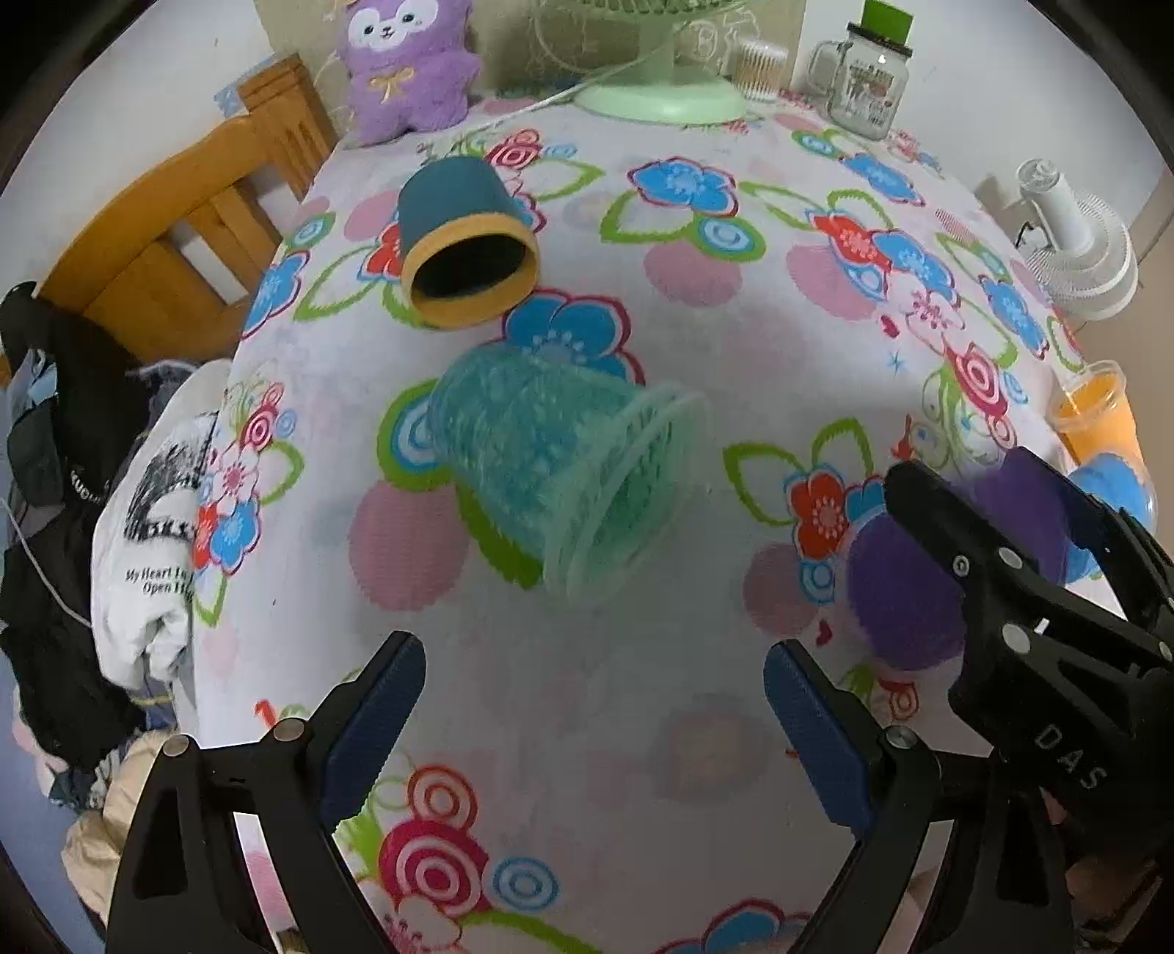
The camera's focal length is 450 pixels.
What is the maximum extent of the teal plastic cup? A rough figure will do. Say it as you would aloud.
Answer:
Ten centimetres.
